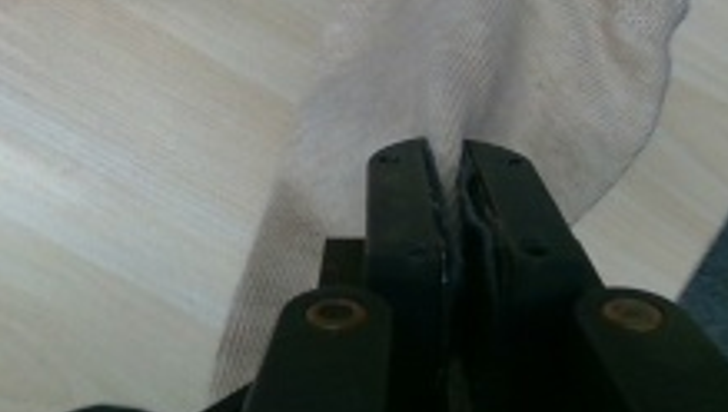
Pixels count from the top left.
The surface at (x=696, y=297) — depth (inches)?
Answer: 36.3 inches
For the surface at (x=407, y=264) and the surface at (x=227, y=227), whose distance to the camera is larger?
Answer: The surface at (x=227, y=227)
Compare the depth of the surface at (x=21, y=210) and the surface at (x=420, y=350); which is closer to the camera?
Answer: The surface at (x=420, y=350)
Work out how far the surface at (x=164, y=177) is from the camera's viewpoint. (in inches)
Answer: 9.6 inches
For this image, determine the depth of the surface at (x=267, y=137). (in inches)
Answer: 9.4 inches
